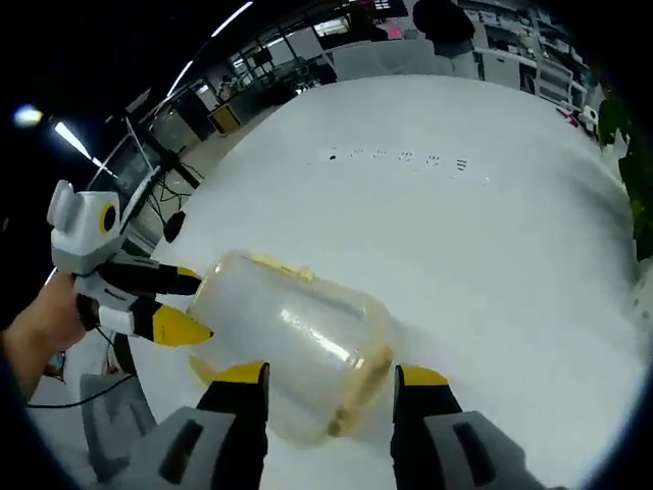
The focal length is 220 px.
Say whether the spot at (379, 165) is located less than 6 inches from the camera that shot this. (yes/no)
No

How much extra depth does the spot at (247, 114) have over the spot at (400, 305)?
Roughly 129.4 inches

Tell me the distance from the camera to the spot at (319, 91).
Roughly 26.7 inches

Tell me: the spot at (262, 237) or the spot at (432, 303), which is nearer the camera?
The spot at (432, 303)

